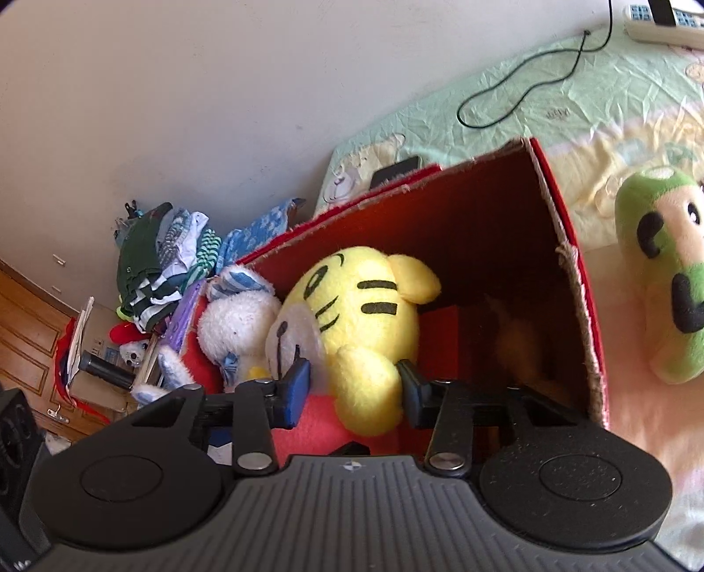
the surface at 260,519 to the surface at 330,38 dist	57 cm
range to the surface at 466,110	39 cm
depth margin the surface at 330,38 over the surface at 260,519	37 cm
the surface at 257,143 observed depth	61 cm
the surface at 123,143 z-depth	60 cm
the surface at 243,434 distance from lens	6 cm
